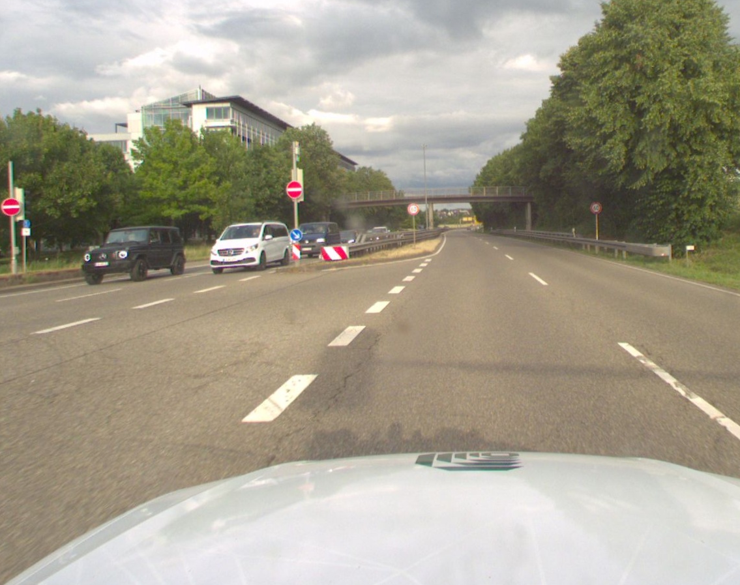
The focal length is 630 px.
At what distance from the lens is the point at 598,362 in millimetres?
6836

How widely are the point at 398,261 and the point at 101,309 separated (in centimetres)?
1361

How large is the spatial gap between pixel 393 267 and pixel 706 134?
1380 centimetres

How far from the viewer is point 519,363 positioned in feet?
22.1

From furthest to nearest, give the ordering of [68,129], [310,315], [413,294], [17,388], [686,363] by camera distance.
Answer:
[68,129]
[413,294]
[310,315]
[17,388]
[686,363]

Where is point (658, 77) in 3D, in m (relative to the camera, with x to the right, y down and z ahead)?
(12.56, -9.15, 25.15)

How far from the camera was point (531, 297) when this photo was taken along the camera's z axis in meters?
12.5

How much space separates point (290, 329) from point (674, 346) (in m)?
5.42

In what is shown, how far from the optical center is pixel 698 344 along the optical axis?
24.3ft

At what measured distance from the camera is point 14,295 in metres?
20.7

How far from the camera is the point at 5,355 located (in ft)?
29.7

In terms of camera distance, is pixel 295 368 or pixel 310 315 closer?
pixel 295 368

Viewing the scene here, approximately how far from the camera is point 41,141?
44.0 metres

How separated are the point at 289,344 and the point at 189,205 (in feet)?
177

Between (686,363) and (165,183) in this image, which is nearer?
(686,363)

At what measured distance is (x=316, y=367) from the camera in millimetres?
7105

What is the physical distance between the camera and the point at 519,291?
13620mm

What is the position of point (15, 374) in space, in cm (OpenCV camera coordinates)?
(-373, 81, 761)

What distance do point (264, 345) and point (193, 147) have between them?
57581mm

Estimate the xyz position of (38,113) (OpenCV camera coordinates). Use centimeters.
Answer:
(-2461, -1355, 5060)

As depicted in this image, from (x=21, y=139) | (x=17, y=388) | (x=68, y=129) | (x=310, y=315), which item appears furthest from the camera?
(x=68, y=129)

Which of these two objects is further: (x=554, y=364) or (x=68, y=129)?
(x=68, y=129)

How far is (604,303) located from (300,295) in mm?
6606
